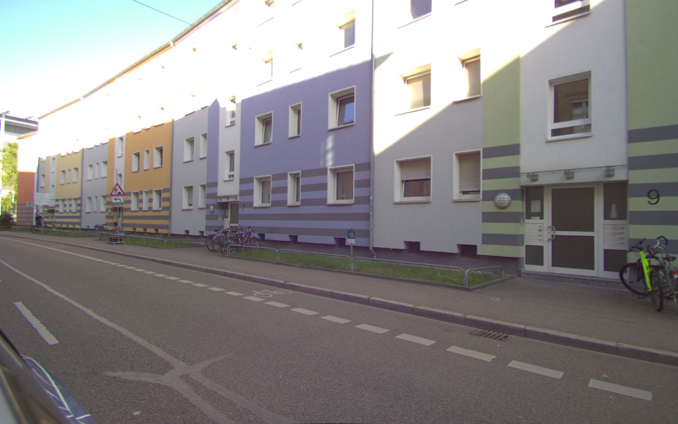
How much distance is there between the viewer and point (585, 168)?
313 inches

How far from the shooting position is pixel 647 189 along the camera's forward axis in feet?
23.6

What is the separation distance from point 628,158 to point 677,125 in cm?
93

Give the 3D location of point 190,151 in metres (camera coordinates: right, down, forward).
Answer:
(-8.58, -3.44, 21.14)

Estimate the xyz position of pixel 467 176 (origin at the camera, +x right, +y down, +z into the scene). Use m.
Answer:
(3.77, -0.95, 9.95)

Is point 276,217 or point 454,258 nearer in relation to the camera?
point 454,258

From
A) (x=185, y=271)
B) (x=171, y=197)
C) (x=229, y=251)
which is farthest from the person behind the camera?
(x=171, y=197)

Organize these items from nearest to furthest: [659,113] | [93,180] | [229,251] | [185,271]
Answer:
[659,113] < [185,271] < [229,251] < [93,180]

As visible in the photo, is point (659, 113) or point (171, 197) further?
point (171, 197)

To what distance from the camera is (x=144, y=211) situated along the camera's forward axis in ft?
79.8

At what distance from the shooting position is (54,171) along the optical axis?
3628 centimetres

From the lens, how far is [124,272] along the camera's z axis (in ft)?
32.3

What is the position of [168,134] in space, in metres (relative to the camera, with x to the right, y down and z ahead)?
(-10.44, -4.69, 22.30)

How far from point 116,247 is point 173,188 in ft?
15.8

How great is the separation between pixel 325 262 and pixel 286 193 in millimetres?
4940

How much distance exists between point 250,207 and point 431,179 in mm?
8776

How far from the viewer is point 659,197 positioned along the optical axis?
708 centimetres

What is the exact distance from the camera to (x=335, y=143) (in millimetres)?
12893

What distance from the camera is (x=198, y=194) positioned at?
1954cm

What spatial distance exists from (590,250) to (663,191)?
1.80m

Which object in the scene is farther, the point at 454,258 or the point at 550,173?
the point at 454,258

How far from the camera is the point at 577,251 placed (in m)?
8.30

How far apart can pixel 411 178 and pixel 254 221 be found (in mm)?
7899
